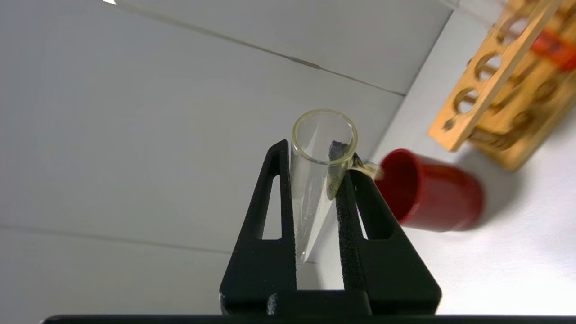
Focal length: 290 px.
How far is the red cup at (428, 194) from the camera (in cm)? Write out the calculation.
Real span ≈ 7.1 cm
Edge pixels: (417, 228), (440, 162)
Span in the image = √((440 − 417)² + (228 − 162)²) = 70 px
Depth = focal length × real span / span in the image = 290 × 7.1 / 70 = 29.4 cm
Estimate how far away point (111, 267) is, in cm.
57.1
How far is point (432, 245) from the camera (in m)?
0.346
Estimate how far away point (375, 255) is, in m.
0.075
